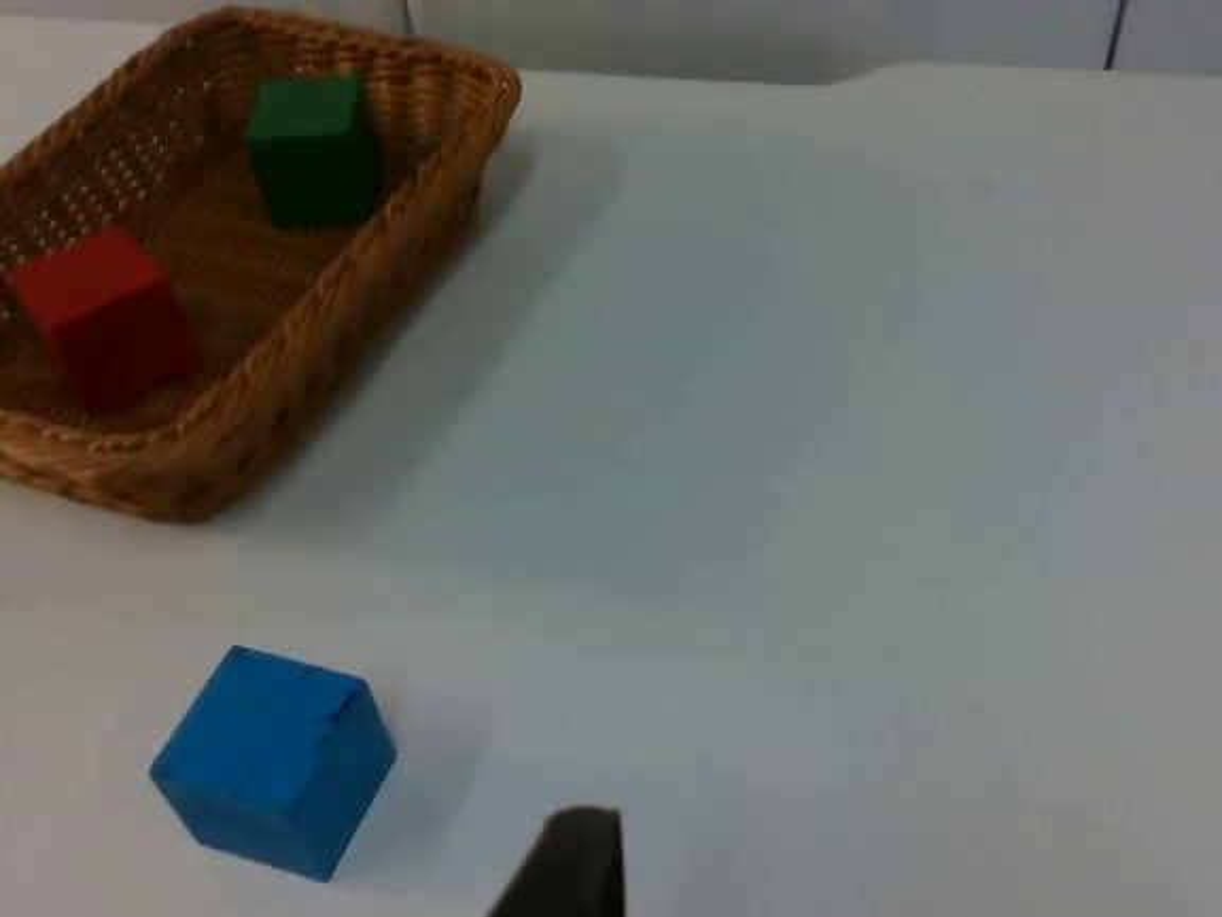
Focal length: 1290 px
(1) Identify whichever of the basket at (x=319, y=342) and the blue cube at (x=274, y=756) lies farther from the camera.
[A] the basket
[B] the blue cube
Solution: [A] the basket
